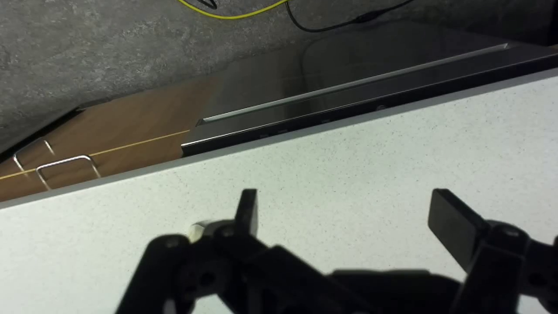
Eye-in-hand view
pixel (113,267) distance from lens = 541 mm
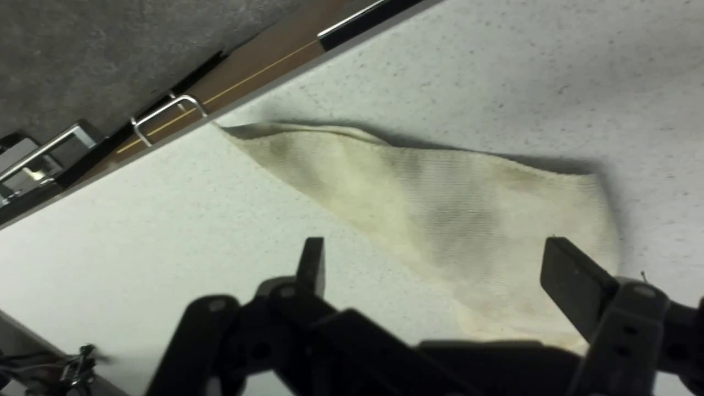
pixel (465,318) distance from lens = 383 mm
